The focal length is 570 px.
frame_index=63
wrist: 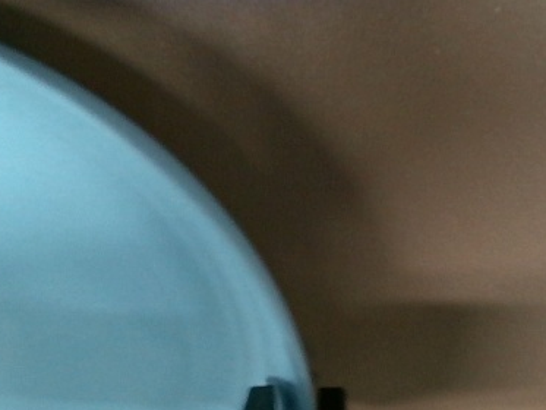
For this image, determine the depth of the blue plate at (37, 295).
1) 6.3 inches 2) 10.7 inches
1
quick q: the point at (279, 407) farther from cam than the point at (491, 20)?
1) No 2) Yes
2
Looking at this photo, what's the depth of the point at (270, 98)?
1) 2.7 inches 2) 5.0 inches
2
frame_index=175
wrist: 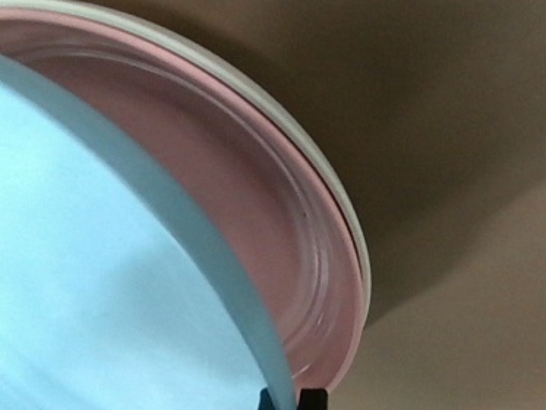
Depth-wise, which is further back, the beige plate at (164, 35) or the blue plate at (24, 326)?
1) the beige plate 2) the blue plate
2
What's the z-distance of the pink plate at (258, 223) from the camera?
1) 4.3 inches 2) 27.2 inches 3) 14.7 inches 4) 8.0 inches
4
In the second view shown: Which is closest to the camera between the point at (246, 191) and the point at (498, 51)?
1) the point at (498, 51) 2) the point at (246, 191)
1
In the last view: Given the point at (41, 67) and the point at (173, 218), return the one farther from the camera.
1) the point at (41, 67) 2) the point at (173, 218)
1
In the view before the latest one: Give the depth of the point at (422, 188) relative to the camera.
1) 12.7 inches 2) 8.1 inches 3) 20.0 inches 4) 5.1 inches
4
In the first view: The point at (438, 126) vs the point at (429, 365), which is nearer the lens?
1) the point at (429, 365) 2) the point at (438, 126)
2
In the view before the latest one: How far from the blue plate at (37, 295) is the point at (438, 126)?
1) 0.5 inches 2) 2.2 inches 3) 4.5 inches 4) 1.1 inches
3
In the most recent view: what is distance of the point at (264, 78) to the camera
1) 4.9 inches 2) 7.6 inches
2
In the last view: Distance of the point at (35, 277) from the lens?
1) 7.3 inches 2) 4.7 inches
1
